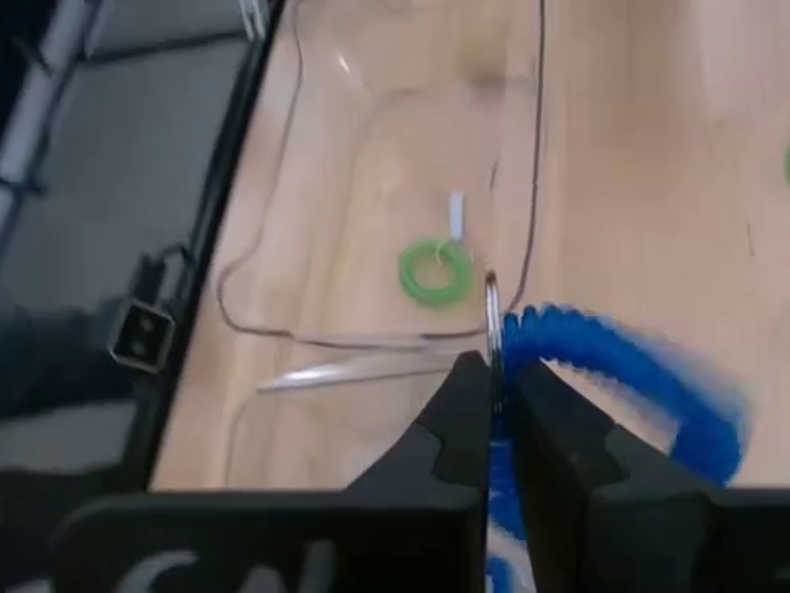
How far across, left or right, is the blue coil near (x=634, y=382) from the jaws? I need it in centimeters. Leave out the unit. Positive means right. +2.4
